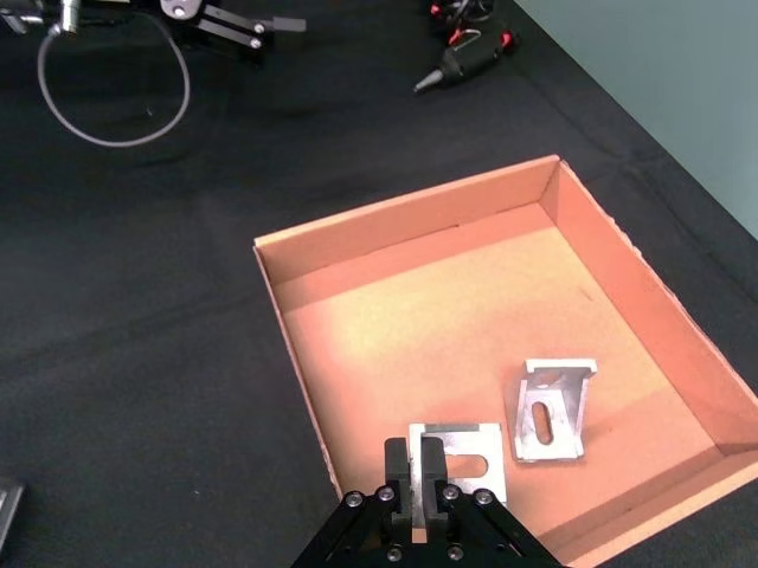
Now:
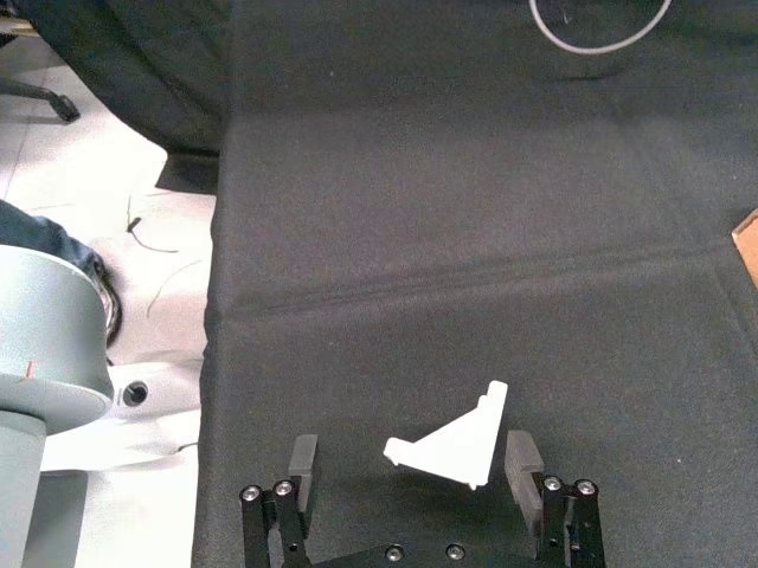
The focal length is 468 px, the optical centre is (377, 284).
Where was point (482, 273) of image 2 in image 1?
[33, 362]
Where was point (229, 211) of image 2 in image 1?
out of view
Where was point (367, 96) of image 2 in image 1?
out of view
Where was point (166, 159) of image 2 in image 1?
out of view
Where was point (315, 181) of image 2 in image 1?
out of view
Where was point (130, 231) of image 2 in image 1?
out of view
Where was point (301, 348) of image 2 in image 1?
out of view
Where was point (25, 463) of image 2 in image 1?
out of view
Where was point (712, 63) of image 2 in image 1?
[271, 136]
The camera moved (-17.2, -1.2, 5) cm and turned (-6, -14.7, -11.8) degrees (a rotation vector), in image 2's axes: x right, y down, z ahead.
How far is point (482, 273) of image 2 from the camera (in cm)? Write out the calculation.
Same point in image 1: (33, 362)
Lens distortion: small
Without the rotation = (33, 362) rotated by (6, 14.7, 11.8) degrees = (190, 255)
Parallax in x = 190 − 482 = -292 px
Pixels from centre = 190 − 377 = -187 px
Depth = (focal length × move right − pixels from centre × move ahead) ÷ parallax = (468 × (-17.2) − (-187) × 5) ÷ (-292) = (-8049.6 − (-935)) ÷ (-292) = -7114.6 ÷ (-292) = 24.4 cm
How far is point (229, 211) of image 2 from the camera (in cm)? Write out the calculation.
Same point in image 1: out of view, so can't triangulate
Depth by eye ≈ 26.9 cm
